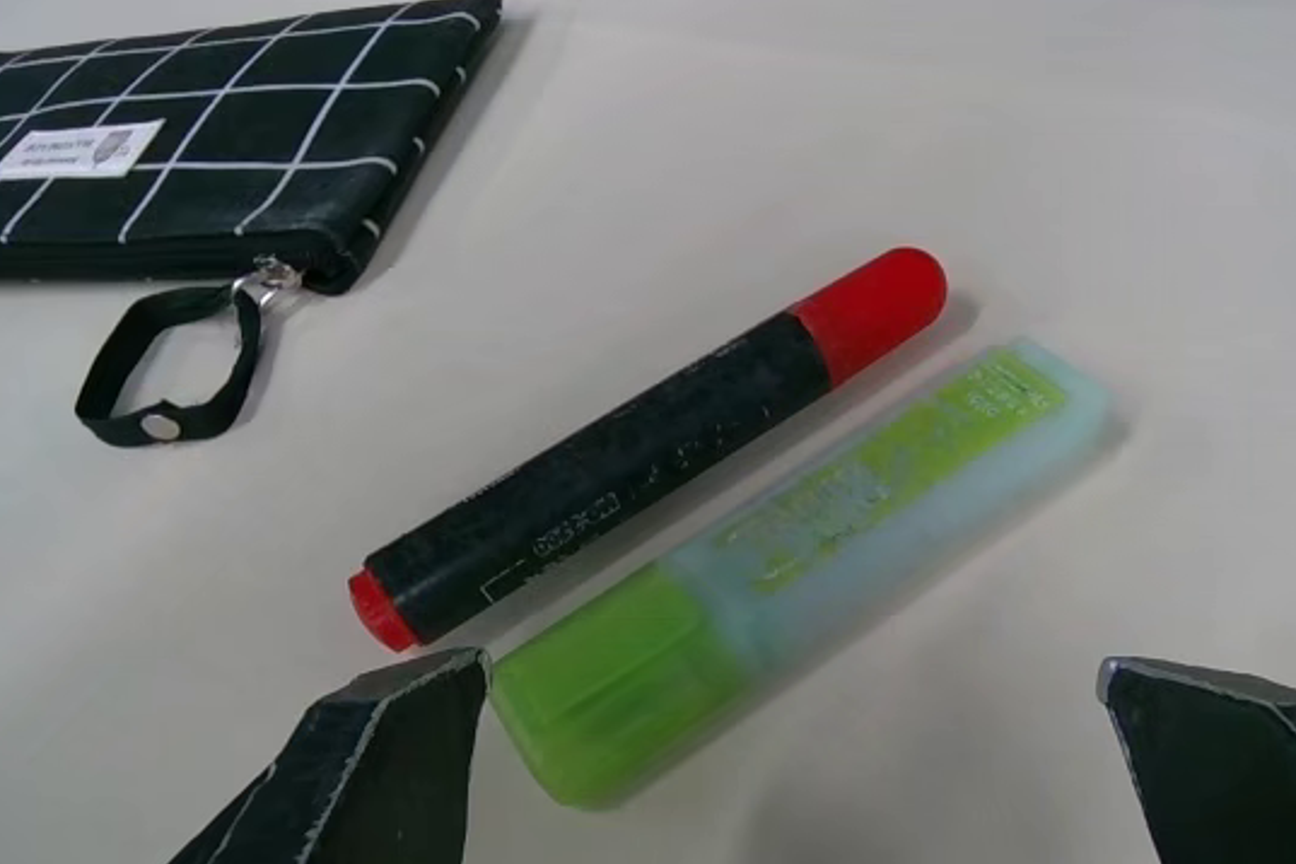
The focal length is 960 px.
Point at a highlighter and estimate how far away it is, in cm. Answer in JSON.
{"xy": [657, 660], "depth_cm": 14.8}
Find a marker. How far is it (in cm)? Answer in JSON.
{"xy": [491, 541], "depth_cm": 16.4}
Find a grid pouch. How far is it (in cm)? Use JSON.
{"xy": [244, 155], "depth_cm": 25.6}
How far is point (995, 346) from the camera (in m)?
0.18
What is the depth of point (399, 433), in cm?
20.1
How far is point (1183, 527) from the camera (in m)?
0.15
